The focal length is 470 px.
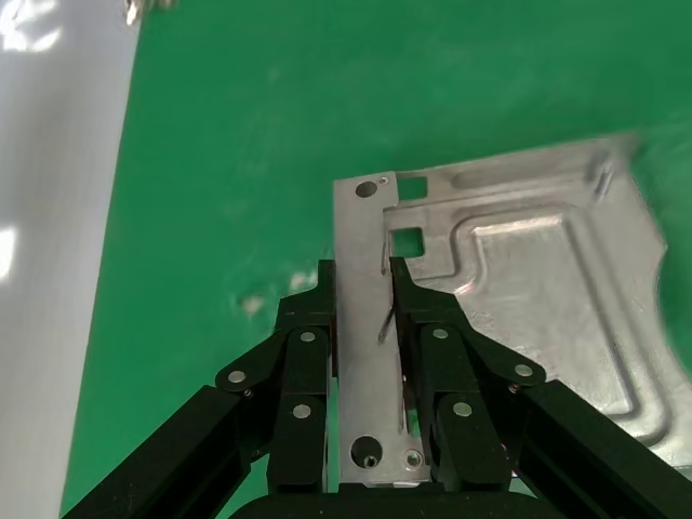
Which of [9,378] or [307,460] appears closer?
[307,460]

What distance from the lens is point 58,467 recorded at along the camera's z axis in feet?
1.054

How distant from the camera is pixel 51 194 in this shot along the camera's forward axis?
39.8 centimetres

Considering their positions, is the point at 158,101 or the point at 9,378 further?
the point at 9,378

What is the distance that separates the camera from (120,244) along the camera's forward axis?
0.721 ft

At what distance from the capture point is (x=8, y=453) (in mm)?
335

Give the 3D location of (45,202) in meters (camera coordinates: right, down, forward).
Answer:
(-0.260, -0.049, 0.397)

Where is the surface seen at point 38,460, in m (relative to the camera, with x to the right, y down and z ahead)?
(-0.222, 0.145, 0.327)

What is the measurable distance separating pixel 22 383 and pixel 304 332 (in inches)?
13.33

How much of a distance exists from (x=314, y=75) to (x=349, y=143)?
0.146 feet

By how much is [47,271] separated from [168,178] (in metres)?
0.222

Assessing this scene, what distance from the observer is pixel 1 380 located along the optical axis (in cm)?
35.4

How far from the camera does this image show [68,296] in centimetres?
36.1

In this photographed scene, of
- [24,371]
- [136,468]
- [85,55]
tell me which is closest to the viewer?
[136,468]

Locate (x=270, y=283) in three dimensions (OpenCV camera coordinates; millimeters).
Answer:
(-31, 10, 194)

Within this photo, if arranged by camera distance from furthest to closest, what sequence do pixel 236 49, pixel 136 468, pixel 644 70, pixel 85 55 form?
pixel 85 55, pixel 236 49, pixel 644 70, pixel 136 468

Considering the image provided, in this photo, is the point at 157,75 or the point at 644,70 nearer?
the point at 644,70

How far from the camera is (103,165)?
393 millimetres

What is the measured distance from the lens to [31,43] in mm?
468

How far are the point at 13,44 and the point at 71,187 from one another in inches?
8.34

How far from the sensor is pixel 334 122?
0.215m

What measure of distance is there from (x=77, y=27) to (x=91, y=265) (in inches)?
10.35

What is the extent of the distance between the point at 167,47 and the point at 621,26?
0.222 metres
